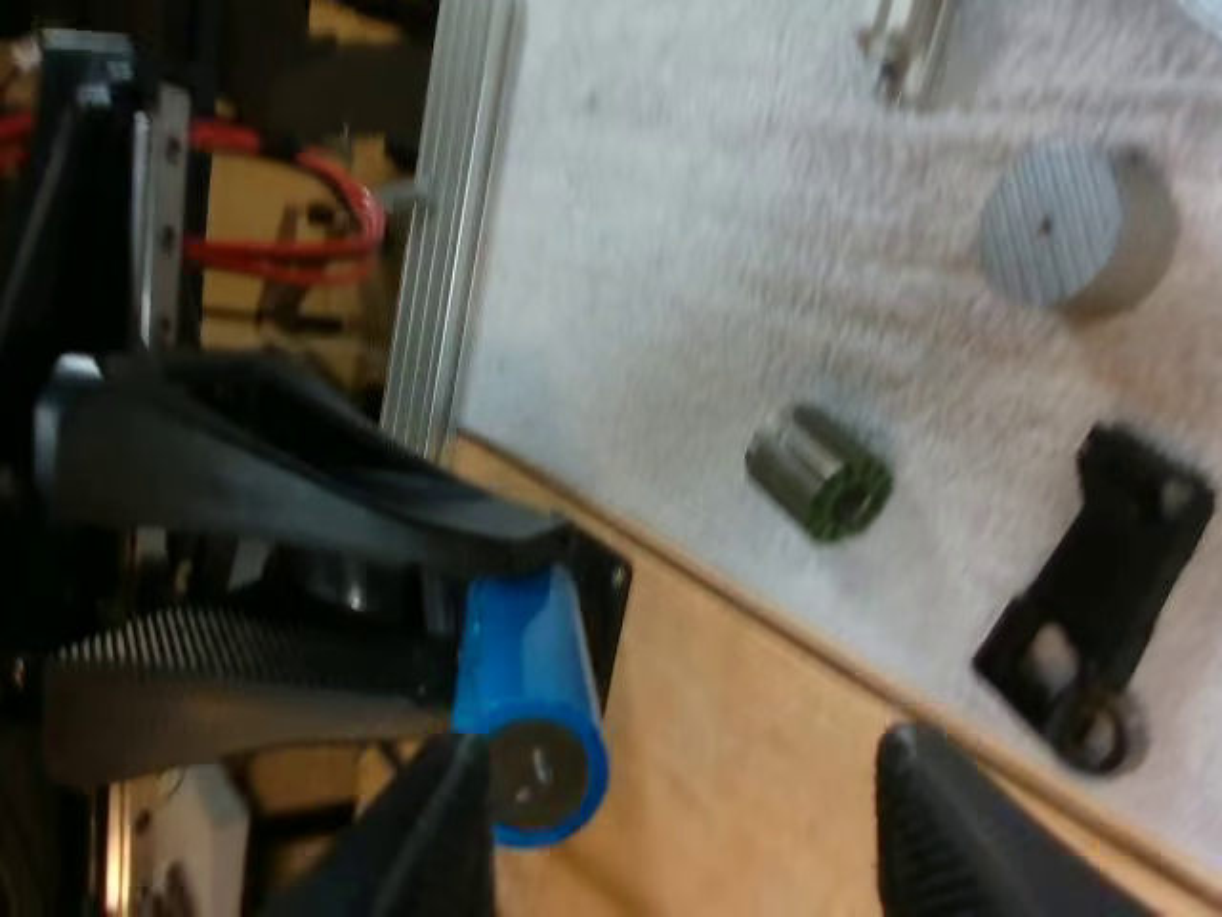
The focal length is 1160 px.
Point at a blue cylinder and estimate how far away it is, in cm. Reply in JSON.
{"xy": [524, 696], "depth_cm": 13.1}
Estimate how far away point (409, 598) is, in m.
0.205
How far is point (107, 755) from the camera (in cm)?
18.1
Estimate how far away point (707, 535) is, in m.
0.518
